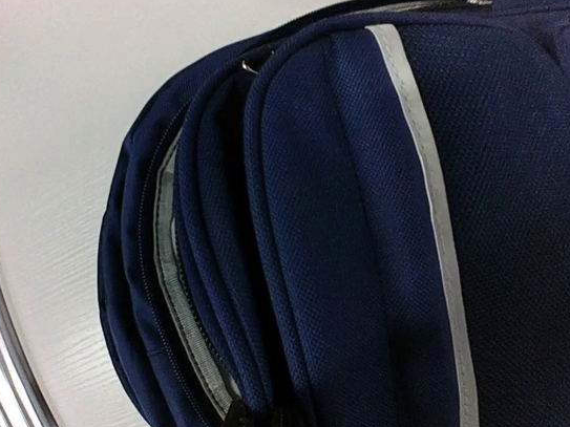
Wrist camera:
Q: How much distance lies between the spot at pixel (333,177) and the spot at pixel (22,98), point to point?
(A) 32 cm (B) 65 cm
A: (A)
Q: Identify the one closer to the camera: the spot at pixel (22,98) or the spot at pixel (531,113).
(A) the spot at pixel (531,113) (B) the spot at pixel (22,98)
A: (A)
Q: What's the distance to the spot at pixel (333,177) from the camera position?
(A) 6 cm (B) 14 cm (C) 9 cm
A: (C)
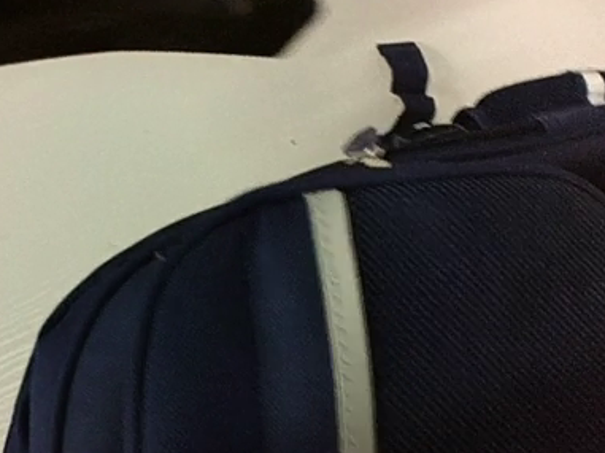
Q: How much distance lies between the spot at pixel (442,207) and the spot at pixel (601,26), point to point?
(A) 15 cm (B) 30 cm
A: (B)
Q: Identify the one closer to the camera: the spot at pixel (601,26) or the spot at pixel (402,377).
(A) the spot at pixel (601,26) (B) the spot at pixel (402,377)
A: (B)
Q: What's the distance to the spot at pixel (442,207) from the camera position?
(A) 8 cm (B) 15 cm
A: (B)
